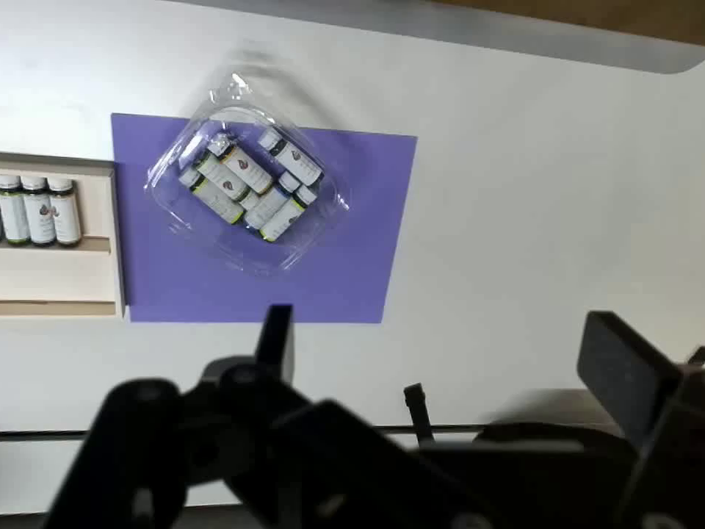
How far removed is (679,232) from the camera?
0.769 meters

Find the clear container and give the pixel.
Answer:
(190,210)

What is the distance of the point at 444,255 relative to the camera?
713 millimetres

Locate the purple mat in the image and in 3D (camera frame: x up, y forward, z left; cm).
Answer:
[345,279], at (-2.0, 70.2, 0.9)

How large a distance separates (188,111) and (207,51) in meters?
0.064

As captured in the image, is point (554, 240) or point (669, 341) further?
point (669, 341)

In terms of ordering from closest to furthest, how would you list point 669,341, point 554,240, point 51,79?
point 51,79
point 554,240
point 669,341

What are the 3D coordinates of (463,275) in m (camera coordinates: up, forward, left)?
(-0.016, 0.736, -0.151)

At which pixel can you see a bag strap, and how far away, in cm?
[419, 416], 84.3 cm

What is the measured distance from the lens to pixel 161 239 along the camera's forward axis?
0.626 meters

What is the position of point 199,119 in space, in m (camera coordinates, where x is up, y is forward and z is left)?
(0.153, 0.566, 0.162)

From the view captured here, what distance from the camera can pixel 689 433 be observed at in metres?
0.093

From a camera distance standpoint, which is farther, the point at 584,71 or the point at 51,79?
the point at 584,71

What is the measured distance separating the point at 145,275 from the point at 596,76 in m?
0.579

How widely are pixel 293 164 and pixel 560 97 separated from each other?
321 mm

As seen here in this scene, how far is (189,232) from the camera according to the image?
0.627 metres

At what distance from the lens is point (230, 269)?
0.662 metres

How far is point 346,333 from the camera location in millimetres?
748

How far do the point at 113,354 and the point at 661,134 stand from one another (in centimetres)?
75.1

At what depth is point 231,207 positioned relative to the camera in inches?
23.63
